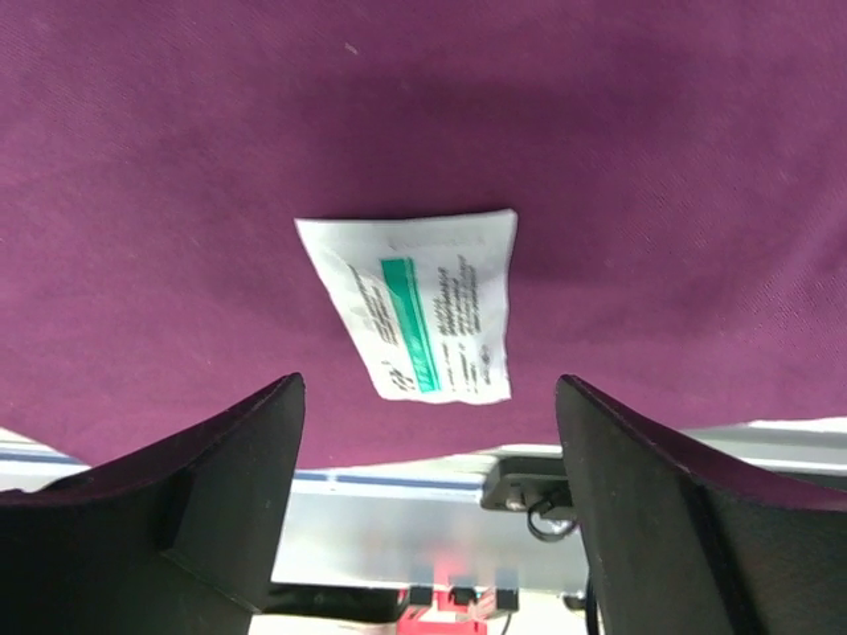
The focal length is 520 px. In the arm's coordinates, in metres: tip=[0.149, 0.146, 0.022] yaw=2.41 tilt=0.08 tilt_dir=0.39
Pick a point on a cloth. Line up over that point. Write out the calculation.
Cloth: at (659, 138)
Going straight down, the gripper lands at: (431, 344)
Gap right in the picture: about 0.042 m
Gap up in the picture: about 0.074 m
Picture right, in the arm's axes = (cos(yaw), sin(yaw)) = (cos(2.41), sin(2.41)) = (-0.744, 0.668)
Picture up, in the arm's axes = (-sin(yaw), cos(yaw)) = (-0.668, -0.744)
Move = gap right * picture right + gap up * picture up = 0.042 * (-0.744, 0.668) + 0.074 * (-0.668, -0.744) = (-0.081, -0.027) m
Goal = tip + move = (0.149, 0.146) + (-0.081, -0.027) = (0.068, 0.119) m
Length of the move = sqrt((-0.081)^2 + (-0.027)^2) = 0.085 m
Lined up already (within 0.02 m)? 0.085 >= 0.02, so no
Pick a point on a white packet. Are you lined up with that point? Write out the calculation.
White packet: at (416, 287)
Going straight down, the gripper lands at: (431, 344)
Gap right in the picture: about -0.004 m
Gap up in the picture: about 0.029 m
Picture right, in the arm's axes = (cos(yaw), sin(yaw)) = (cos(2.41), sin(2.41)) = (-0.744, 0.668)
Picture up, in the arm's axes = (-sin(yaw), cos(yaw)) = (-0.668, -0.744)
Move = gap right * picture right + gap up * picture up = -0.004 * (-0.744, 0.668) + 0.029 * (-0.668, -0.744) = (-0.016, -0.024) m
Goal = tip + move = (0.149, 0.146) + (-0.016, -0.024) = (0.133, 0.122) m
Length of the move = sqrt((-0.016)^2 + (-0.024)^2) = 0.029 m
Lined up (within 0.02 m)? 0.029 >= 0.02, so no
